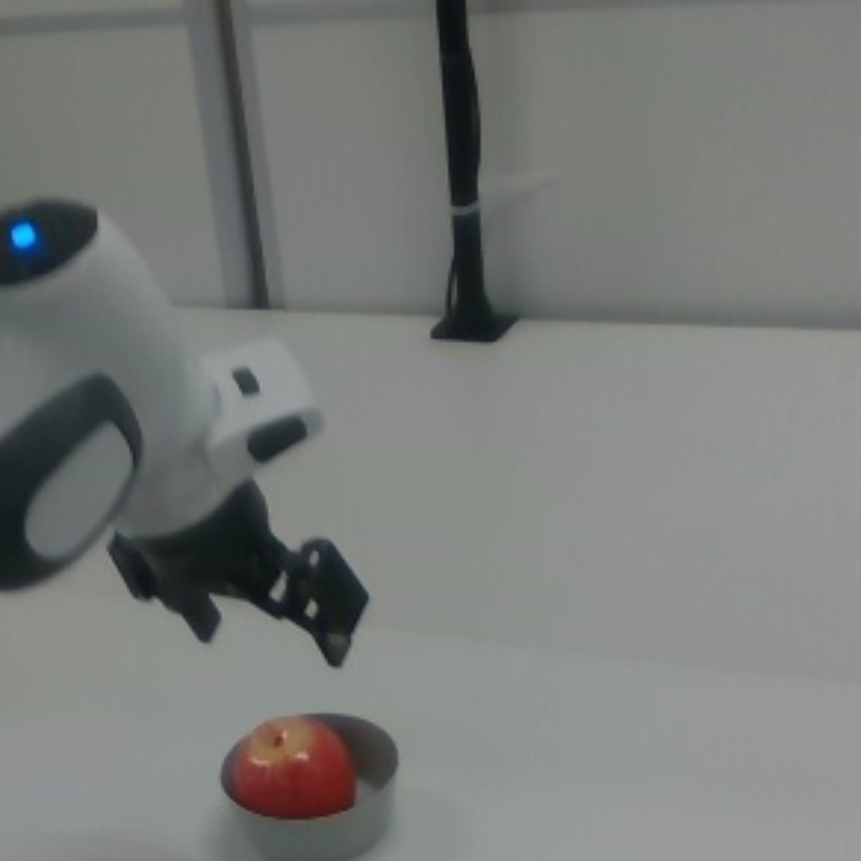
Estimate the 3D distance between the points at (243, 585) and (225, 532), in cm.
5.7
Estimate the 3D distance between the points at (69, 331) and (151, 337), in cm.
5.0
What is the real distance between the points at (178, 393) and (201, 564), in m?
0.115
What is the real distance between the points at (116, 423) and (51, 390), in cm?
3.5
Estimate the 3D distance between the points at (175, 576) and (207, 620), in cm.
12.7
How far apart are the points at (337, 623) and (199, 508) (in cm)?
12.5
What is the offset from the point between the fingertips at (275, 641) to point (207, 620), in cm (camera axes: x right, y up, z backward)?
-4.1, 1.3, -1.3
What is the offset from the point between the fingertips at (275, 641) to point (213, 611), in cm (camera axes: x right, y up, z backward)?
-3.8, 1.9, -1.7
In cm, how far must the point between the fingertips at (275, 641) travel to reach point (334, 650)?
5.2
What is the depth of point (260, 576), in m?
0.996
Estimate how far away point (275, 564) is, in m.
0.991
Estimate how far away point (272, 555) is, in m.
0.994
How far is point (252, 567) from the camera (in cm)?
99.1
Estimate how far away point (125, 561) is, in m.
1.047
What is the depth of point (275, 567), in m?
0.990
